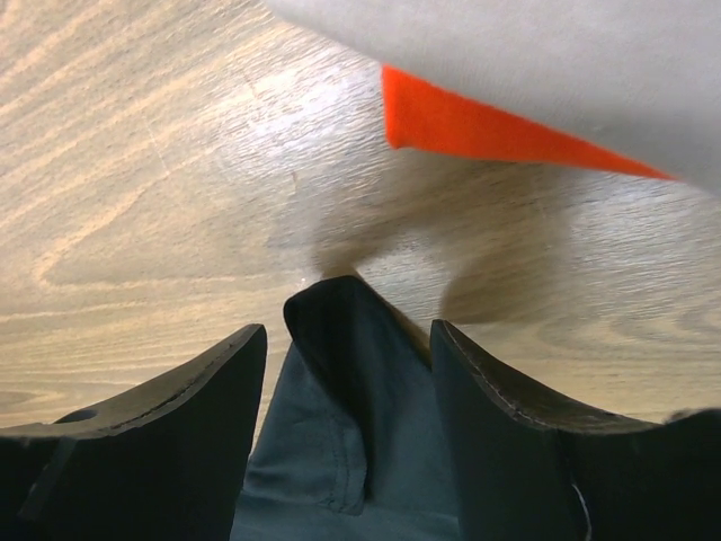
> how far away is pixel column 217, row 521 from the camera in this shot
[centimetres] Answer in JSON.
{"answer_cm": 10.0}
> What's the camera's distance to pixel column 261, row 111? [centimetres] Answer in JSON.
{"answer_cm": 14.0}
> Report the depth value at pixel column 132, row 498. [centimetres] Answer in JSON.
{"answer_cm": 6.4}
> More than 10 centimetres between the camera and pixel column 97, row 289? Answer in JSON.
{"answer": true}
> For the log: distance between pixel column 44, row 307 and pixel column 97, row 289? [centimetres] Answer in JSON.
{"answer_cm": 4.9}
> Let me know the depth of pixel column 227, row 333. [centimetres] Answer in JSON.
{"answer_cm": 20.0}
